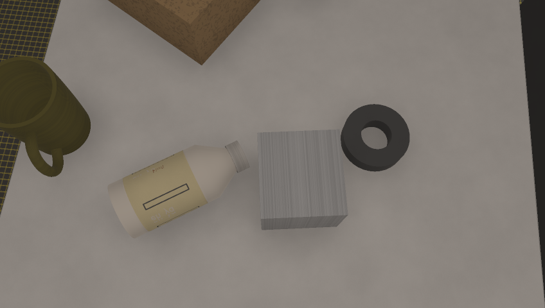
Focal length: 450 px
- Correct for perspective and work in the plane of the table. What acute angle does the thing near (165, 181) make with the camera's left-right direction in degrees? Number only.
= 27
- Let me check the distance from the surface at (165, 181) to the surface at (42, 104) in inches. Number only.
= 7.2
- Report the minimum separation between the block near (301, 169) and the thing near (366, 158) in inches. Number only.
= 0.5
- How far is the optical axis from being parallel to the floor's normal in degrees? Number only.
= 18
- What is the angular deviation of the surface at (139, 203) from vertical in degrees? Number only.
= 72
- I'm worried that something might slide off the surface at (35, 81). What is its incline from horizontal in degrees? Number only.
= 88
